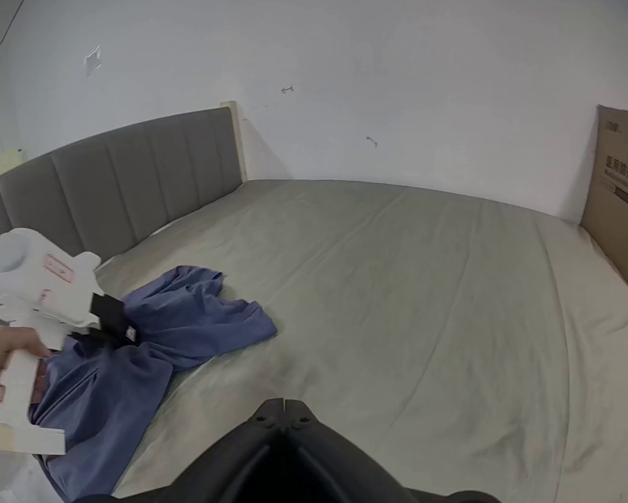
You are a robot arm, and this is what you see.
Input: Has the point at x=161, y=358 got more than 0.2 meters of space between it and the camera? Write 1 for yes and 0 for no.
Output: 1
